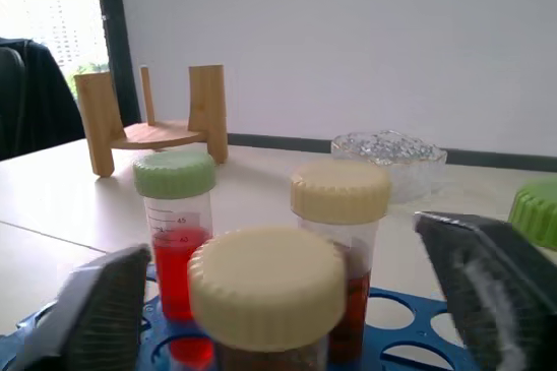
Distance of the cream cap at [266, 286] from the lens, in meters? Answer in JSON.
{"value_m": 0.077}

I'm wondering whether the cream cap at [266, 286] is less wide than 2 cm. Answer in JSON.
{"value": false}

